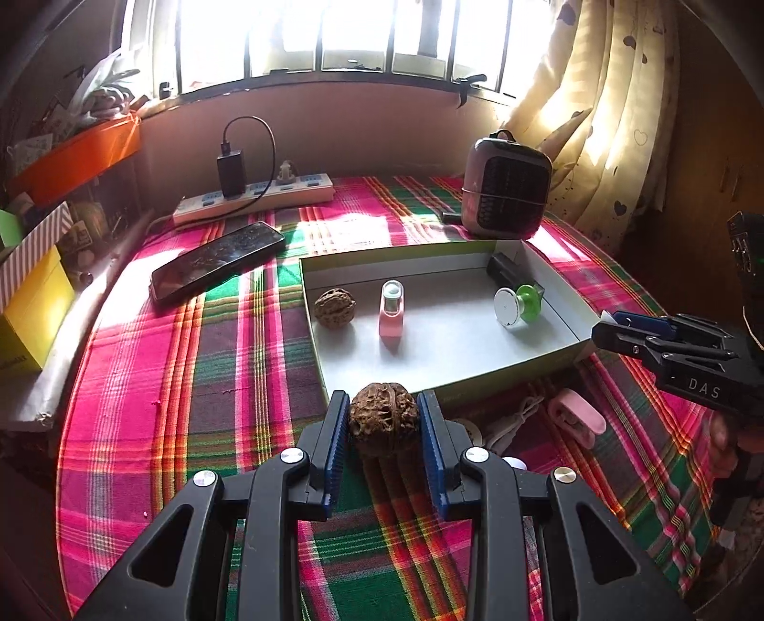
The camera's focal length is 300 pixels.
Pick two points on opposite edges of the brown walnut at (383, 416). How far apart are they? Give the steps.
Real span ≈ 2.9 cm
Endpoints: (383, 382), (383, 457)
Apparent span = 457 − 382 = 75 px
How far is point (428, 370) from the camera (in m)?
0.209
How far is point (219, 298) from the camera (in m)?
0.250
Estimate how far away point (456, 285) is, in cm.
28.1
